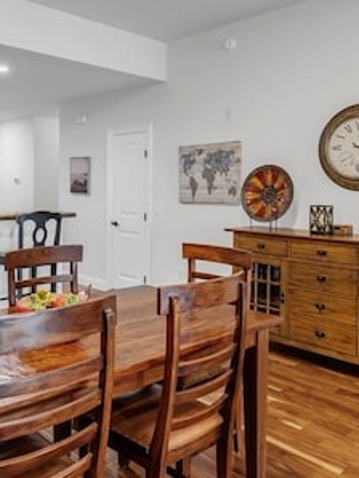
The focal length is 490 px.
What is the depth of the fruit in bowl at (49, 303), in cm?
197.2
